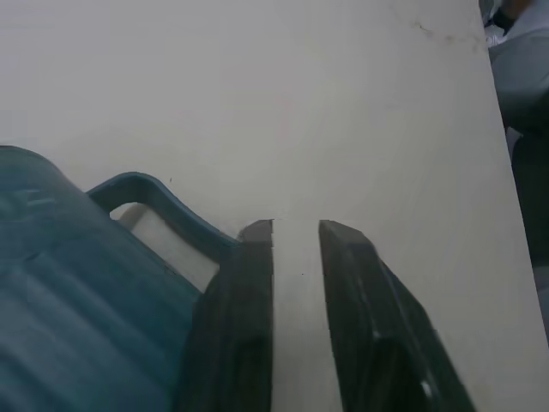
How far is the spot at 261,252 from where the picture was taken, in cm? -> Roughly 7.2 cm.
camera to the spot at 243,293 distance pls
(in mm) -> The spot at 243,293 sits about 63 mm away.
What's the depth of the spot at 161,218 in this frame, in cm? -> 13.7 cm, roughly.
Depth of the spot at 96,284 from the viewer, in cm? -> Depth: 7.6 cm.
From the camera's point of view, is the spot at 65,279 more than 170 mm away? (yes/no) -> no
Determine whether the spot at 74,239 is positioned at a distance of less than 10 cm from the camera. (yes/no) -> yes
